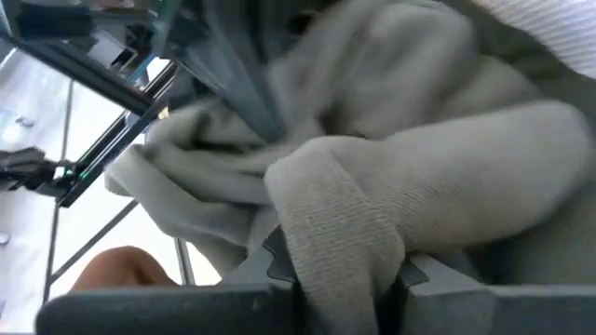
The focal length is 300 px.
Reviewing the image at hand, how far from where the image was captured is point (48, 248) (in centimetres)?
221.0

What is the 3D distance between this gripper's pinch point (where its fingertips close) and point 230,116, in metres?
0.09

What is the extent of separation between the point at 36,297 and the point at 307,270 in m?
2.78

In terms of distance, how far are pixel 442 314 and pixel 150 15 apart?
0.18m

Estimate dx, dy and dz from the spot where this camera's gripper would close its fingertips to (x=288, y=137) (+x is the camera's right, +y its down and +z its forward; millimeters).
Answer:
(-16, -35, 46)

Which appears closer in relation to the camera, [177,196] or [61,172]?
[177,196]

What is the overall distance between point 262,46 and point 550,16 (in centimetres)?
17.7

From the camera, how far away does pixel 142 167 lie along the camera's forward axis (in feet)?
0.48

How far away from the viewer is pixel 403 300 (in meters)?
0.06

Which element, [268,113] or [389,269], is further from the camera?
[268,113]

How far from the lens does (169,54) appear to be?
0.549 ft

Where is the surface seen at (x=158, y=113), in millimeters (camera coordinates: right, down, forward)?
(-258, -102, 553)

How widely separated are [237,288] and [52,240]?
291.6 centimetres

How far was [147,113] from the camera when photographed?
54.4 cm

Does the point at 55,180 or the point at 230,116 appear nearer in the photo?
the point at 230,116

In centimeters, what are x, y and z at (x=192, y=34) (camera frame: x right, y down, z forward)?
(-5.6, -7.1, 15.8)

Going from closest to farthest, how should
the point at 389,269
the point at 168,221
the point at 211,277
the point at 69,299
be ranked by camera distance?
the point at 69,299, the point at 389,269, the point at 168,221, the point at 211,277

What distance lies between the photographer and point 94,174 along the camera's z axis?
0.59 meters

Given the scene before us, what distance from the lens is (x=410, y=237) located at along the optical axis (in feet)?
0.24

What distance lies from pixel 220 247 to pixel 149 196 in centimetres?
4.2

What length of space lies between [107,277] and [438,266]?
0.74 m

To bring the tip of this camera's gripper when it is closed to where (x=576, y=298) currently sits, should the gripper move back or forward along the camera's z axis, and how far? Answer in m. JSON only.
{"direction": "back", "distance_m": 0.074}

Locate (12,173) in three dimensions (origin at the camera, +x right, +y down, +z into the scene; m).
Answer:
(-0.496, 0.007, 0.517)

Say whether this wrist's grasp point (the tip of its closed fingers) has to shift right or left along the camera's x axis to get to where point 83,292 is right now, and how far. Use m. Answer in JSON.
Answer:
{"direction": "left", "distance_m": 0.036}

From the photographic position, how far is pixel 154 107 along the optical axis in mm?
544

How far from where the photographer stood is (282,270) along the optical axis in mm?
63

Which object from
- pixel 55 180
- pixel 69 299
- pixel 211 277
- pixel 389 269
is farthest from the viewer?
pixel 55 180
